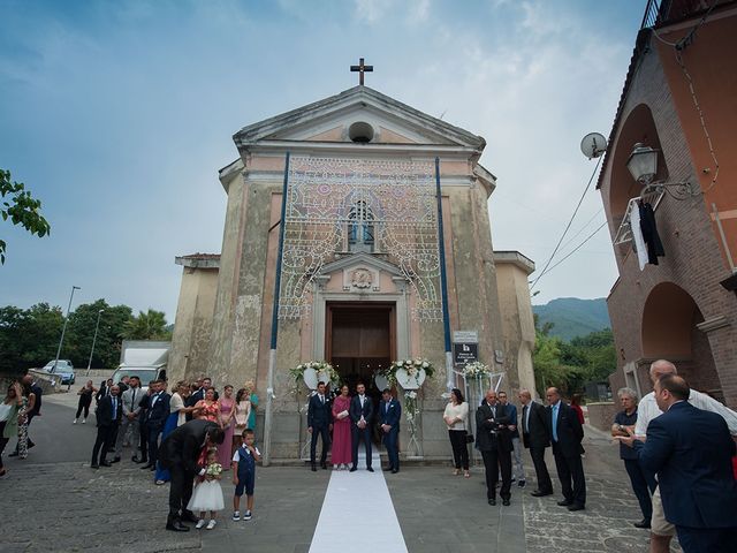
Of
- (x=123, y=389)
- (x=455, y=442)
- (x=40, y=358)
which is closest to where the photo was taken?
(x=455, y=442)

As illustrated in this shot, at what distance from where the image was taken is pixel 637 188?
13.0 m

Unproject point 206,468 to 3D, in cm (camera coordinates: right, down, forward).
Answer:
(-208, 247, 551)

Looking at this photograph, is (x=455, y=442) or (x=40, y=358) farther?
(x=40, y=358)

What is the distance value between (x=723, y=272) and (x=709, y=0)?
6077mm

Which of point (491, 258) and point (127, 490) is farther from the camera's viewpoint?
point (491, 258)

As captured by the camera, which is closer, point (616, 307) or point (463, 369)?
point (463, 369)

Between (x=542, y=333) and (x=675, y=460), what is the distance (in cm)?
5247

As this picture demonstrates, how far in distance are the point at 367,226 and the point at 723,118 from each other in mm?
8447

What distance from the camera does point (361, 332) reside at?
41.0ft

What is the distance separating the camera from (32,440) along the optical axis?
11.1m

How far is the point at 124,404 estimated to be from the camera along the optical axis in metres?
9.70

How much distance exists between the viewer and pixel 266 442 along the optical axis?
9883 mm

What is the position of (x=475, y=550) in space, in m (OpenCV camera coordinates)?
(1.19, 3.04, 4.76)

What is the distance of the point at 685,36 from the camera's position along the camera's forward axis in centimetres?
886

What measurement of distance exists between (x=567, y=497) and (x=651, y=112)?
8.54m

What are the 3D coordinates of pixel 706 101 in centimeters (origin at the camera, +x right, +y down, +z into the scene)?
(674, -348, 854)

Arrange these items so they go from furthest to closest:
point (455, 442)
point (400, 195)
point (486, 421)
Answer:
point (400, 195) → point (455, 442) → point (486, 421)

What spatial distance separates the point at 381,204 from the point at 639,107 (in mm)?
6852

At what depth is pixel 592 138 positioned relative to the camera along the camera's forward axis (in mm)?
11711

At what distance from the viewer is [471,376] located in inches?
416

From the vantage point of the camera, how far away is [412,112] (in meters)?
13.6

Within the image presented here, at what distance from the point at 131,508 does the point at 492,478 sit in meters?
5.35
